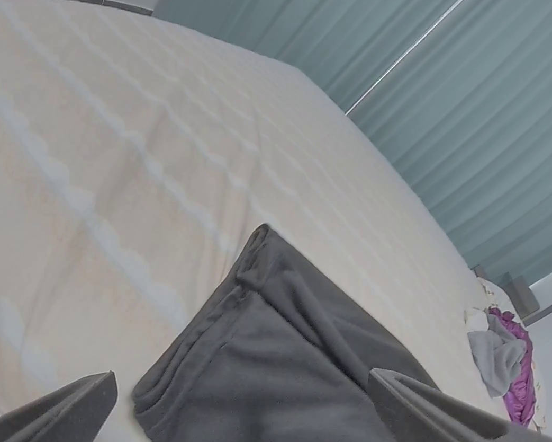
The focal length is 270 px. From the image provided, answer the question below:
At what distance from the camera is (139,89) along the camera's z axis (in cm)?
26.8

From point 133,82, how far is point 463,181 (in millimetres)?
1835

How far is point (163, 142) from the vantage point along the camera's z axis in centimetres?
23.8

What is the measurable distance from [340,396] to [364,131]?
66.72 inches

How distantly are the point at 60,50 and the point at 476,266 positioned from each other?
7.320 ft

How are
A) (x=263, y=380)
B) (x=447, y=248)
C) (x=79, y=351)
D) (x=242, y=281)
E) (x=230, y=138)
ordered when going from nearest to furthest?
(x=79, y=351)
(x=263, y=380)
(x=242, y=281)
(x=230, y=138)
(x=447, y=248)

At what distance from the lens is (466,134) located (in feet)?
4.728

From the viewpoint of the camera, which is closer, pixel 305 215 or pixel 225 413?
pixel 225 413

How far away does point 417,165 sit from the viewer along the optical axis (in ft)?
5.275

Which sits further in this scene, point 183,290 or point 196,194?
point 196,194

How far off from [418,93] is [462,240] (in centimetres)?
97.2

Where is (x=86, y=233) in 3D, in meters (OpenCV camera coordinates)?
(-0.111, 0.006, 0.139)

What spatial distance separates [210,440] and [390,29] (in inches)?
75.50

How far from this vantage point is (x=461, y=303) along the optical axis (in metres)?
0.698

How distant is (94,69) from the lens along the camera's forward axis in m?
0.237

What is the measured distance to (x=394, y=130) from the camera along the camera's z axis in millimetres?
1587

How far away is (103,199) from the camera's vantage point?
160 millimetres

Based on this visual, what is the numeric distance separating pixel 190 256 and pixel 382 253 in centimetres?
36.5

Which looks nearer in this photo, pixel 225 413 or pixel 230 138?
pixel 225 413

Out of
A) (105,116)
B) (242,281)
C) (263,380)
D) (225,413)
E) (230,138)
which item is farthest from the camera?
(230,138)

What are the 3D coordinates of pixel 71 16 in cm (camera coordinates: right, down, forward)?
(-27.5, -29.7, 27.1)

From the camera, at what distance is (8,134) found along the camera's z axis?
0.131 metres

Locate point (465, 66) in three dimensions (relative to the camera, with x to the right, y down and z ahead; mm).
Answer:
(1100, -889, 1306)
